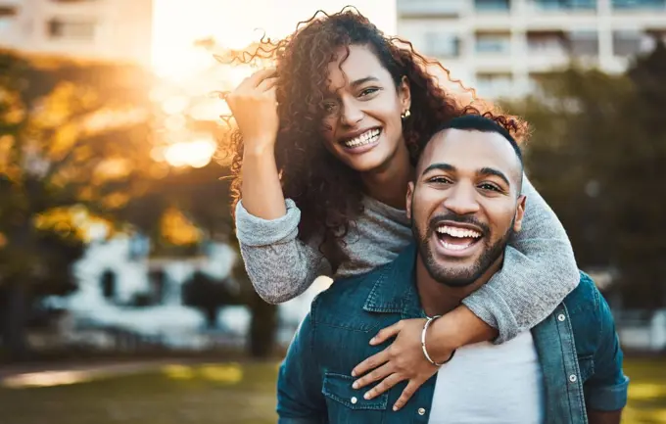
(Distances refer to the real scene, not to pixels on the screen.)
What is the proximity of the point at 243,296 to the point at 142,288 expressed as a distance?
2069cm

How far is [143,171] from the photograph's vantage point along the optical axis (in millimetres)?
20219

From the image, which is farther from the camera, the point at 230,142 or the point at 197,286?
the point at 197,286

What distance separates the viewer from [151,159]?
1972 centimetres

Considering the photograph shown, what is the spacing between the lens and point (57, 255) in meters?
30.4

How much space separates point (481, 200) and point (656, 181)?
26.8m

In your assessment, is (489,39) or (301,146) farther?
(489,39)

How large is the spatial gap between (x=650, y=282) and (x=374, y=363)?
27846 mm

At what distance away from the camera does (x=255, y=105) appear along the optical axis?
8.26ft

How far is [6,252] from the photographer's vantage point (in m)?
20.0

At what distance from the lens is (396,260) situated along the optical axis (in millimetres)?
2752

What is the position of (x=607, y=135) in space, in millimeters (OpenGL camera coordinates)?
(9217, 2563, -27719)

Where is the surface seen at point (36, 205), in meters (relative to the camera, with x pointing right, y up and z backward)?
(-7.19, 0.17, -20.06)

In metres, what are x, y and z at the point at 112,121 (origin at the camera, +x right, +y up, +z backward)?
(-5.17, 2.11, -19.33)

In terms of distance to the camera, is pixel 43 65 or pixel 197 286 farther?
pixel 197 286

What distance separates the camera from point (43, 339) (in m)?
34.2

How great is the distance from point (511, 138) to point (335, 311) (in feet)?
2.58

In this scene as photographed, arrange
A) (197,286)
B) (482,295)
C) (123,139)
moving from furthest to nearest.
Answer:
(197,286)
(123,139)
(482,295)

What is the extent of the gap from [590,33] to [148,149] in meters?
38.4

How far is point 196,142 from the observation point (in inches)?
647

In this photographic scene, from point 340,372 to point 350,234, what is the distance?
498mm

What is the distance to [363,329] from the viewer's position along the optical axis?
2582mm

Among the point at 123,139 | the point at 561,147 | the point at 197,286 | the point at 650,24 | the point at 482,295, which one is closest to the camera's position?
the point at 482,295
